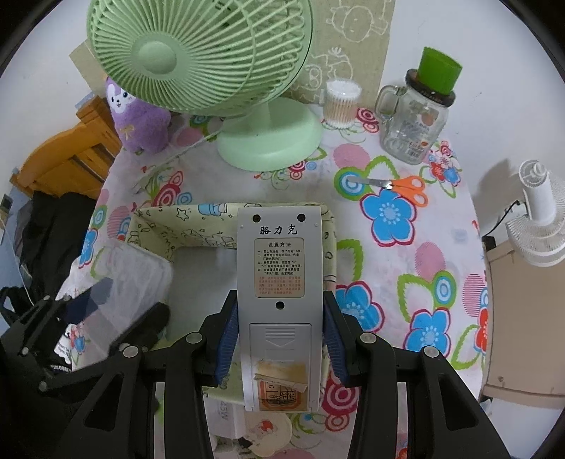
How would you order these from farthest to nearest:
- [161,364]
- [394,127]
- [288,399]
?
[394,127] > [288,399] > [161,364]

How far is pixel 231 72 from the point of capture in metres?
0.12

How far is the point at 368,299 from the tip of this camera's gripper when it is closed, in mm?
145

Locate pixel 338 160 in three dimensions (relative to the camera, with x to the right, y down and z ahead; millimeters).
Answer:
(85, -118, 294)

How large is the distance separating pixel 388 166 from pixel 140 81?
332 mm

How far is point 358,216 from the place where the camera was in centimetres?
26.4

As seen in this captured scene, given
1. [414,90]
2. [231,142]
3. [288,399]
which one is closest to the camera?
[288,399]

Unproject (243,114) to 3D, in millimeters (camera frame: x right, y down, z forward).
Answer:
(-57, -194, 289)

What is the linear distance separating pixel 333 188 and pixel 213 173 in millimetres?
178

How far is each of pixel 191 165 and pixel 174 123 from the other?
6.08 inches

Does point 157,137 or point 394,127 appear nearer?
point 394,127

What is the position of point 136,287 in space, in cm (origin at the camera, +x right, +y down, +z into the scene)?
(-9.6, 3.0, 11.9)

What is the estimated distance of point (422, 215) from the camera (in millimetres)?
256

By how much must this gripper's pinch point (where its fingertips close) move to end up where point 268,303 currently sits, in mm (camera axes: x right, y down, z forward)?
(-7, -6, -26)

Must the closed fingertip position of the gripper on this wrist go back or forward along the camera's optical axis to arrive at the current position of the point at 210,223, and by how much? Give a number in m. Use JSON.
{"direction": "forward", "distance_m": 0.059}

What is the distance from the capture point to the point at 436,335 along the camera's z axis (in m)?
0.20

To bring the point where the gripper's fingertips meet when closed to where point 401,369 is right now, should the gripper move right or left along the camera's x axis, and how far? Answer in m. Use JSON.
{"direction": "right", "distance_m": 0.044}

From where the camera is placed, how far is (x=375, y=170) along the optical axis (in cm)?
28.5

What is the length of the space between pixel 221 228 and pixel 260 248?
101 mm

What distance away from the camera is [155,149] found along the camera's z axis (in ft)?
1.10

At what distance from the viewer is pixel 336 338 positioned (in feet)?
0.27

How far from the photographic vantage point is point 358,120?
32.5cm

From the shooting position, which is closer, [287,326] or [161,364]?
[161,364]

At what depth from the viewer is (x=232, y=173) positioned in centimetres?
30.3

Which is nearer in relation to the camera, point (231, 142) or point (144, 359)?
point (144, 359)

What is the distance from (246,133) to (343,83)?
173 millimetres

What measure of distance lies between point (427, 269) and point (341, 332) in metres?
0.22
